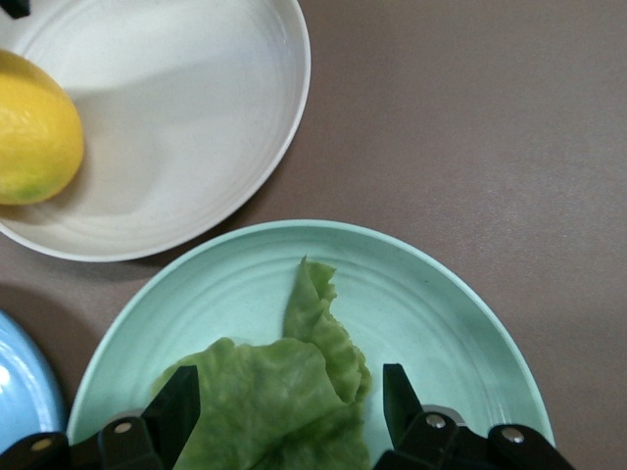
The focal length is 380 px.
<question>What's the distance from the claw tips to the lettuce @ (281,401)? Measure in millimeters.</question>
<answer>The fingertips are 12 mm from the lettuce @ (281,401).</answer>
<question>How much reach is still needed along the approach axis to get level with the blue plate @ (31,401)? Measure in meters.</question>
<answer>Close to 0.014 m.</answer>
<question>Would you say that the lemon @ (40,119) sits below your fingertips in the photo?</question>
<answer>No.</answer>
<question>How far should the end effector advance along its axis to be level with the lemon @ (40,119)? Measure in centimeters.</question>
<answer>That'd be 0.9 cm.</answer>
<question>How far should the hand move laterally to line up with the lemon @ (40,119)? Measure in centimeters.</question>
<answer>Roughly 10.6 cm left.</answer>
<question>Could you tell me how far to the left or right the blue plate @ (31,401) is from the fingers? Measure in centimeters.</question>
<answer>Should be 12.4 cm left.</answer>
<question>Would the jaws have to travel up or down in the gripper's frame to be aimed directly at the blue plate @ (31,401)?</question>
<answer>In the gripper's own frame, pointing straight at the blue plate @ (31,401) requires the gripper to move down.</answer>
